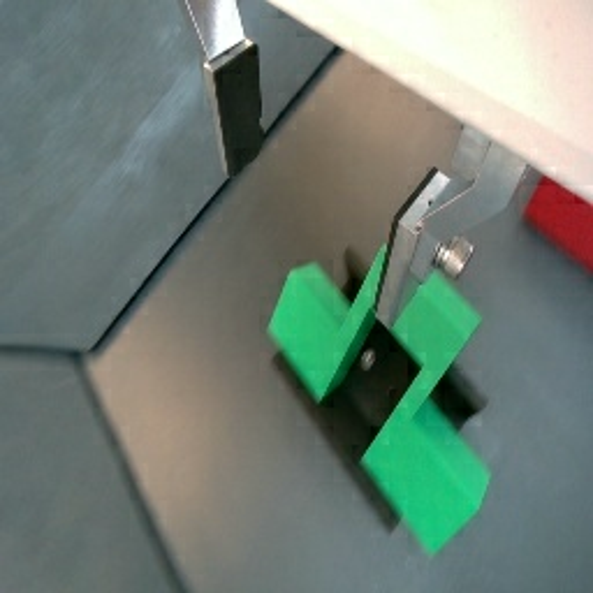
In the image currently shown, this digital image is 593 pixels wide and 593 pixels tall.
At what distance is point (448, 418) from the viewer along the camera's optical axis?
26.3cm

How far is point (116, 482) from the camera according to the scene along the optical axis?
30.8 cm

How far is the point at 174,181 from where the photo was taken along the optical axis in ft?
1.147

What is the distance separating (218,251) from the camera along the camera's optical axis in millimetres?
352

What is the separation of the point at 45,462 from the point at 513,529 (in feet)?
1.175

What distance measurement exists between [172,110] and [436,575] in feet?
1.180

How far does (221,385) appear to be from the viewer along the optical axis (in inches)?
12.54

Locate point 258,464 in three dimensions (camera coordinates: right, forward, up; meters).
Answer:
(-0.026, 0.294, -0.103)

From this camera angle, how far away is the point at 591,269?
0.265 m

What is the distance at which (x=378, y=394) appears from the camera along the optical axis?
27.8 cm

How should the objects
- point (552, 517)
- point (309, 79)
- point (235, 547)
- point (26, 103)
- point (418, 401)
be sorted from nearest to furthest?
point (418, 401) < point (552, 517) < point (235, 547) < point (26, 103) < point (309, 79)

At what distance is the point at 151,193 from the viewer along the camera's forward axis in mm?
345

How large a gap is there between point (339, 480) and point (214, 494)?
0.104 metres

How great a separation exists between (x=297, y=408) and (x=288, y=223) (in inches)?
5.06

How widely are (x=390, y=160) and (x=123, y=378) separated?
294 millimetres

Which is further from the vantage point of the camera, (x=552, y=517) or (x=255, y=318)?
(x=255, y=318)

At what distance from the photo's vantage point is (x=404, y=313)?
0.212m

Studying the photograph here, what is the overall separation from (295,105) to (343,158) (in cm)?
7.3

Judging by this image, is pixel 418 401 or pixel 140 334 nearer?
pixel 418 401

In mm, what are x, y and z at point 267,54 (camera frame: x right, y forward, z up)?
(-22, 352, 177)

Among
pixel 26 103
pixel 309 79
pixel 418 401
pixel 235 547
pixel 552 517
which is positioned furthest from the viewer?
pixel 309 79

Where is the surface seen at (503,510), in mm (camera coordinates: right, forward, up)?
(147, 246, -111)

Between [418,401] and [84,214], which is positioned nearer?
[418,401]
